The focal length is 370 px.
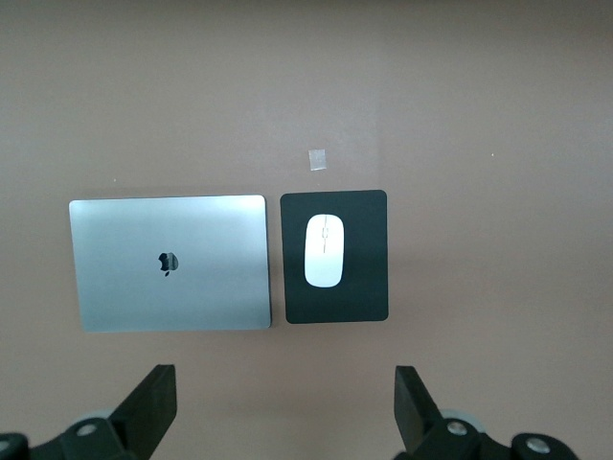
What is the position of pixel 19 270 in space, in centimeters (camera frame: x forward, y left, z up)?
(59.1, 46.6, -5.9)

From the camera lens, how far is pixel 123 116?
0.560m

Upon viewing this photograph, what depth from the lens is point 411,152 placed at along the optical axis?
560 mm

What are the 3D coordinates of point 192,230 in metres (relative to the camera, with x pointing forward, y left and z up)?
(0.569, 0.179, 0.006)

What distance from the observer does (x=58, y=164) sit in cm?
57.0

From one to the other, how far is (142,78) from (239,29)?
0.536 feet

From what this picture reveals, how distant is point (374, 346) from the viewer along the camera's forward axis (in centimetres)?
59.7

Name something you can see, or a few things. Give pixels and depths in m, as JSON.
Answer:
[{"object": "mouse", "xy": [325, 249], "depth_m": 0.579}]

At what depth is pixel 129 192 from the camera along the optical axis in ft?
1.881

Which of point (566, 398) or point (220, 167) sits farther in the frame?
point (566, 398)

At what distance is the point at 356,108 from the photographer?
553 millimetres

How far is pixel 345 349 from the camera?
23.56 inches

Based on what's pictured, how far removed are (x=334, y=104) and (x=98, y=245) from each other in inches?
16.69

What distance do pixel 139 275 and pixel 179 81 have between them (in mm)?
303

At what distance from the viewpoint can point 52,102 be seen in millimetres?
559

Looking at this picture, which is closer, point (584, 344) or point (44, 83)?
point (44, 83)

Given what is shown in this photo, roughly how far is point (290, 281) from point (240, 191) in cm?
16.0
